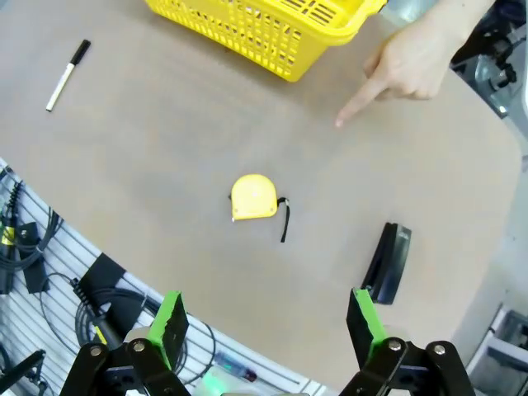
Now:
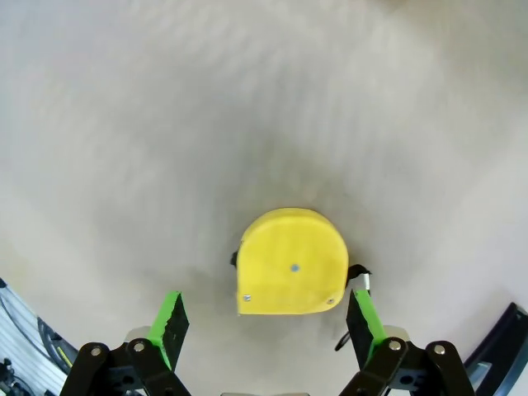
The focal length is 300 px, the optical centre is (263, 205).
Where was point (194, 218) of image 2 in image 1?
[211, 185]
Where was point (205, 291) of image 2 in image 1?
[216, 219]
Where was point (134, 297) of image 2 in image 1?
[180, 229]
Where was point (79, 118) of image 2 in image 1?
[157, 146]
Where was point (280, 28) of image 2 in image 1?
[240, 109]
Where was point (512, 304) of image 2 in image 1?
[386, 223]
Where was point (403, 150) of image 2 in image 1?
[293, 150]
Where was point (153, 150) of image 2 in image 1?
[193, 158]
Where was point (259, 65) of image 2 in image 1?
[233, 124]
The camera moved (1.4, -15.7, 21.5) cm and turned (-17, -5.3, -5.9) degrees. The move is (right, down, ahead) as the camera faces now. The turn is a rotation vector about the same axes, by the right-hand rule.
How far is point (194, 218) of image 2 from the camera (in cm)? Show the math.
Match in image 1: (211, 185)
Lens distortion: small
With the camera's turn undone = (211, 185) rotated by (17, 5.3, 5.9) degrees = (244, 88)
Parallax in y = 88 - 218 = -130 px
Pixels from centre = 88 - 205 = -117 px
Depth = (focal length × move down - pixels from centre × move ahead) / parallax = (300 × (-15.7) - (-117) × 21.5) / (-130) = (-4710 - (-2515.5)) / (-130) = -2194.5 / (-130) = 16.9 cm
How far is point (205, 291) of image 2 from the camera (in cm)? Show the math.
Match in image 1: (216, 219)
Lens distortion: small
With the camera's turn undone = (216, 219) rotated by (17, 5.3, 5.9) degrees = (247, 125)
Parallax in y = 125 - 291 = -166 px
Pixels from centre = 125 - 205 = -80 px
Depth = (focal length × move down - pixels from centre × move ahead) / parallax = (300 × (-15.7) - (-80) × 21.5) / (-166) = (-4710 - (-1720)) / (-166) = -2990 / (-166) = 18.0 cm
